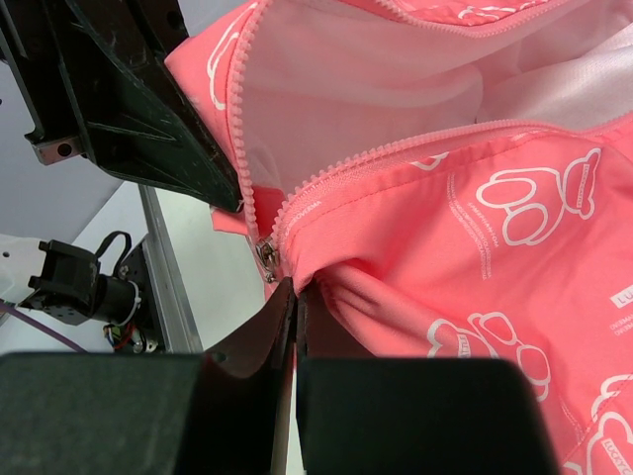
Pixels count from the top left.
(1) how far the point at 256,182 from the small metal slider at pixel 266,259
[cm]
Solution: 3.4 centimetres.
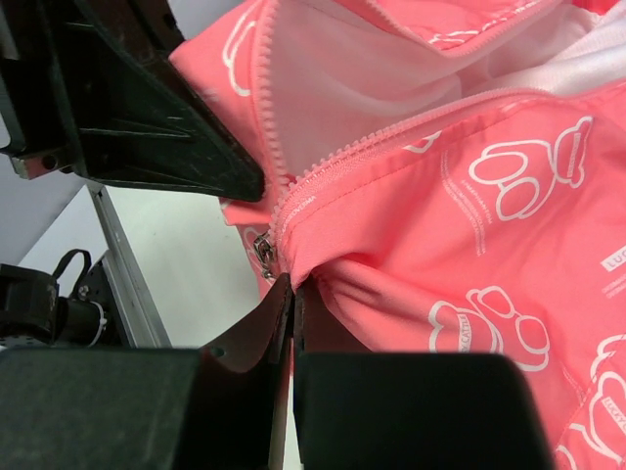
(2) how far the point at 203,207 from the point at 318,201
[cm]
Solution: 40.7 centimetres.
